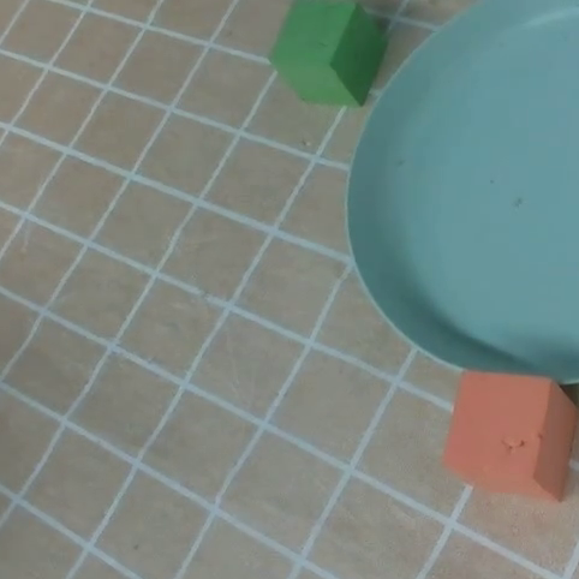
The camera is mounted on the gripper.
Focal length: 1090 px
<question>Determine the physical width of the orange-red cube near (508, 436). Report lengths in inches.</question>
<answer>The width of the orange-red cube near (508, 436) is 1.8 in.</answer>
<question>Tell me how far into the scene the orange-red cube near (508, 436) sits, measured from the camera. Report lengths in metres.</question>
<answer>The depth of the orange-red cube near (508, 436) is 0.375 m.</answer>
